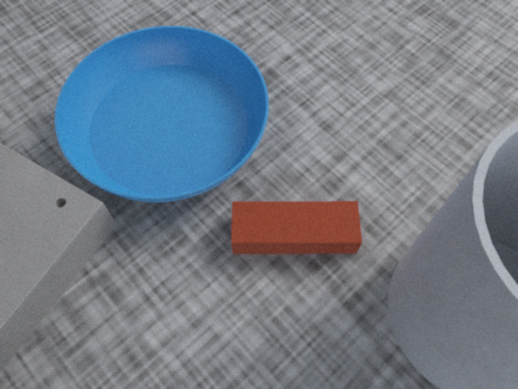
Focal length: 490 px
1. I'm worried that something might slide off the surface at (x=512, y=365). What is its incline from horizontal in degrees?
90°
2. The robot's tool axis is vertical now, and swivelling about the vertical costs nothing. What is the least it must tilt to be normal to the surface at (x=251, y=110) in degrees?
52°
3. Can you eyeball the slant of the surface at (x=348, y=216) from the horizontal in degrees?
0°
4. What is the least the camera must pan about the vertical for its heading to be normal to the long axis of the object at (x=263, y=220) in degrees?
0°
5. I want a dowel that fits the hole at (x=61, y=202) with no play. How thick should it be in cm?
0.5 centimetres
